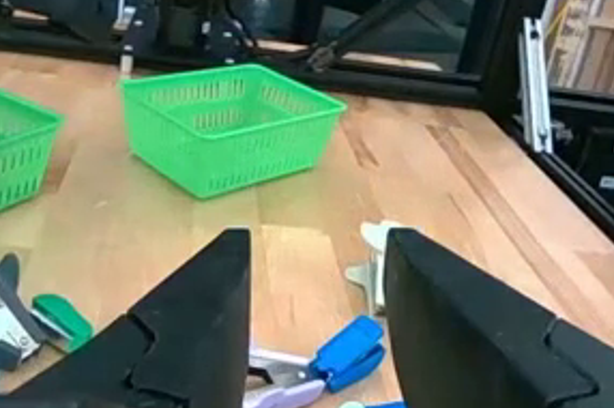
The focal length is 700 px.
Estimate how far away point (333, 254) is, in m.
0.464
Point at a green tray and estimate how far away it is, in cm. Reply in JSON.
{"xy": [194, 140], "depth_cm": 48.5}
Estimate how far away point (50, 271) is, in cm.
39.4
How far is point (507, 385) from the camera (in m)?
0.065
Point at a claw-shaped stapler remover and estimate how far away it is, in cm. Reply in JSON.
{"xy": [299, 376], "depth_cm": 33.2}
